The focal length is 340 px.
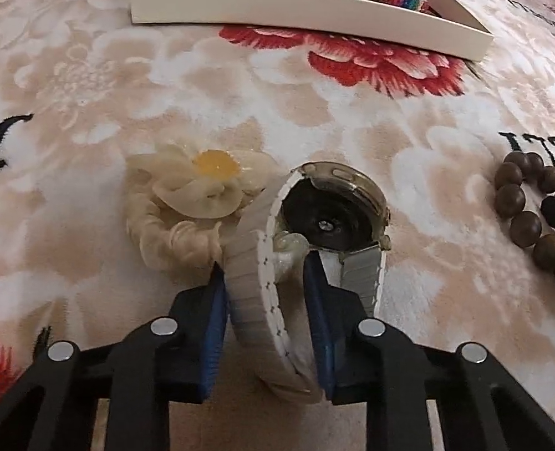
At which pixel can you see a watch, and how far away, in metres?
[322,226], 0.129 metres

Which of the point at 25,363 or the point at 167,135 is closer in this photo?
the point at 25,363

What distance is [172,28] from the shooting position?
0.716ft

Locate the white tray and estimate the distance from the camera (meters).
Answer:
(299, 17), 0.227 meters

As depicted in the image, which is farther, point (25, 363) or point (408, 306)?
point (408, 306)

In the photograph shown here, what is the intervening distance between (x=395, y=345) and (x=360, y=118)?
149 mm

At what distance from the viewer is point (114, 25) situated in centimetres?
21.1

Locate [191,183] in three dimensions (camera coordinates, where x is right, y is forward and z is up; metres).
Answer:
(-0.031, 0.120, 0.015)

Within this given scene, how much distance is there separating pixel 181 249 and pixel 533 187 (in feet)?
0.730

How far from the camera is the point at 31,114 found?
15.5 centimetres

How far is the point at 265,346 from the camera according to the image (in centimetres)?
9.1

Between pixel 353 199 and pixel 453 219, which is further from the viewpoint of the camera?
pixel 453 219

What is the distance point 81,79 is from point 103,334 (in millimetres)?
159

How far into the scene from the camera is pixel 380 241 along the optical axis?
124 mm

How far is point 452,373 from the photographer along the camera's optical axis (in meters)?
0.068

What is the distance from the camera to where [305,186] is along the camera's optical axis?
0.120 meters

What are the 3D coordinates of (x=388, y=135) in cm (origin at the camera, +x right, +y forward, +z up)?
(6.5, 18.7, 5.1)

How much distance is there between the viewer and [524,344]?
123mm
